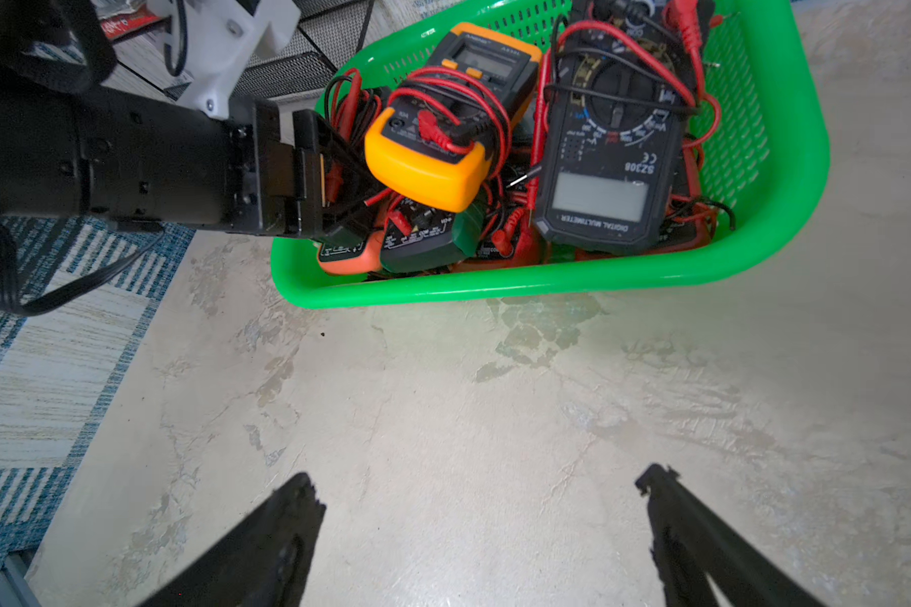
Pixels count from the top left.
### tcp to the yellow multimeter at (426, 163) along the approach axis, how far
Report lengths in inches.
Close to 5.1 in.

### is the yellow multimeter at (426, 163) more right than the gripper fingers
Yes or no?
no

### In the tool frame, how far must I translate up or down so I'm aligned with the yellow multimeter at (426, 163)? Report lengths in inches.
Shift 2.7 in up.

